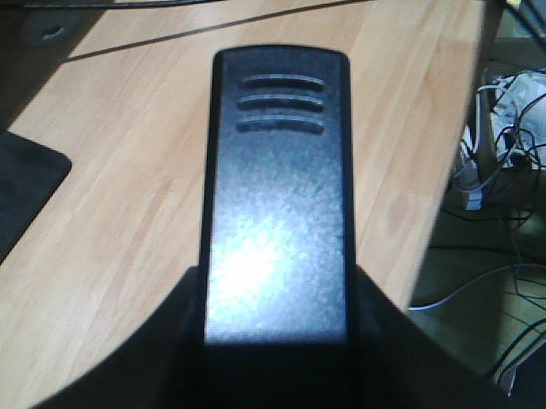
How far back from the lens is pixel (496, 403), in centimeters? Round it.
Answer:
6
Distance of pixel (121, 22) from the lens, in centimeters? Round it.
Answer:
49
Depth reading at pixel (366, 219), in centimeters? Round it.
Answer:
37
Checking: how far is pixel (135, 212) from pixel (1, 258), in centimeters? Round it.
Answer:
11
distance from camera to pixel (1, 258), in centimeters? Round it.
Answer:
40
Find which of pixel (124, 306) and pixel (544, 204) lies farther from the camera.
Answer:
pixel (544, 204)
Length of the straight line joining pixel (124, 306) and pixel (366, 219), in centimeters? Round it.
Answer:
19
